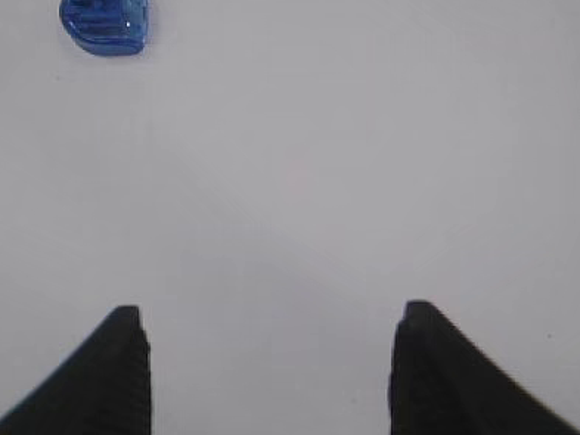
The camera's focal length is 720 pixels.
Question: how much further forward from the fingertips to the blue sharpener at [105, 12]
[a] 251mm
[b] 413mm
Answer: a

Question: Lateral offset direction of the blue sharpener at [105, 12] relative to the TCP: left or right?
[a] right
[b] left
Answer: b

